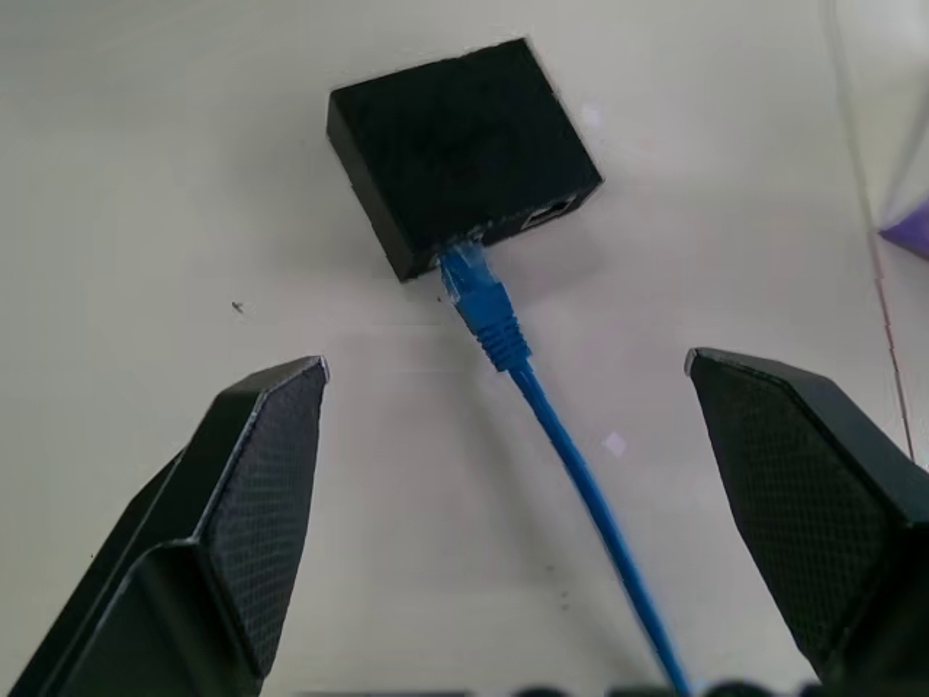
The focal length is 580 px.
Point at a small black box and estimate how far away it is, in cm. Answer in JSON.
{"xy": [459, 148], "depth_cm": 13.5}
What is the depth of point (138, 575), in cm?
5.6
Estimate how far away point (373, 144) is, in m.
0.130
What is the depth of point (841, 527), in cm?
6.4
